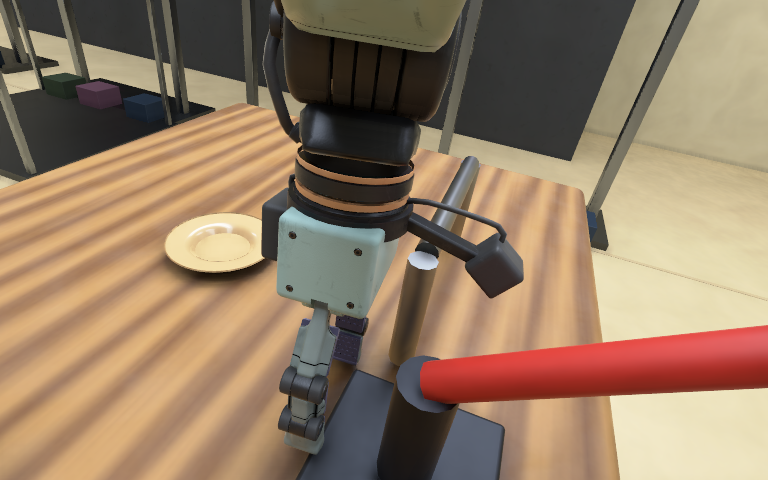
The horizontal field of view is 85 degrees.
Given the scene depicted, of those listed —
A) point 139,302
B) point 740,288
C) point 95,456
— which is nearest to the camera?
point 95,456

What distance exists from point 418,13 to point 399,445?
0.208 metres

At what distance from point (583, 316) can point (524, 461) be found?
0.194m

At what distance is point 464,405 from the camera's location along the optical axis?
1.081 ft

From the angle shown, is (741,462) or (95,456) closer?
(95,456)

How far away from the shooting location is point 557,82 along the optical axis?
3.102 m

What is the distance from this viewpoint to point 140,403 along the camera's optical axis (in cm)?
29.6

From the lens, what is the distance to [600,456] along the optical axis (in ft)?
1.012

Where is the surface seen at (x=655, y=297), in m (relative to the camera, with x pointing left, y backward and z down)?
(-1.263, -1.953, 0.268)

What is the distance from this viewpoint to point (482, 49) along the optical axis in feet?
10.377

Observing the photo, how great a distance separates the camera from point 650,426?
1.355 m

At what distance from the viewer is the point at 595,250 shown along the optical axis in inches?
87.86

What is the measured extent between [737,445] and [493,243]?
1681mm

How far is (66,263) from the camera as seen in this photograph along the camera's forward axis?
403mm

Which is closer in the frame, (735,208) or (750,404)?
(750,404)

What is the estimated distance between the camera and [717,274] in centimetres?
219.8

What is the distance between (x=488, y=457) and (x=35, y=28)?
6.202 m

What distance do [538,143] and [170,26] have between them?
275.1 centimetres

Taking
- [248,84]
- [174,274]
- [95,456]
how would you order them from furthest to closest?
[248,84] > [174,274] > [95,456]

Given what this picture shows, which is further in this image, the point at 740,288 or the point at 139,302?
the point at 740,288

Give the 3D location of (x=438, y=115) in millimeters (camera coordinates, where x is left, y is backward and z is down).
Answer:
(-457, -3517, -1044)

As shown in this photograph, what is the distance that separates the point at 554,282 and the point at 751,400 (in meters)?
1.606

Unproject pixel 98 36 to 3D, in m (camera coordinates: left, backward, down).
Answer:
(2.921, -4.293, -2.082)
